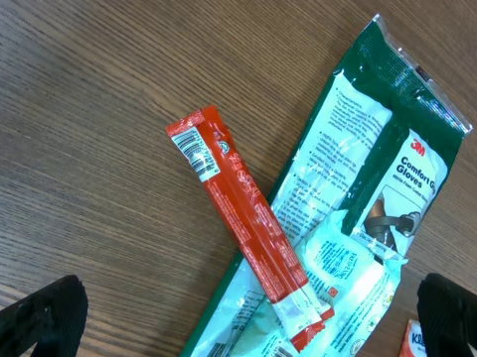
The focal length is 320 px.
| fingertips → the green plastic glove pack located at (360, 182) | 157 mm |
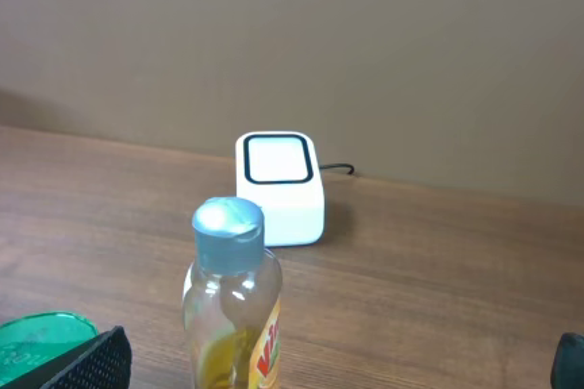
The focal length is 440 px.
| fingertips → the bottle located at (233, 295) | 114 mm |
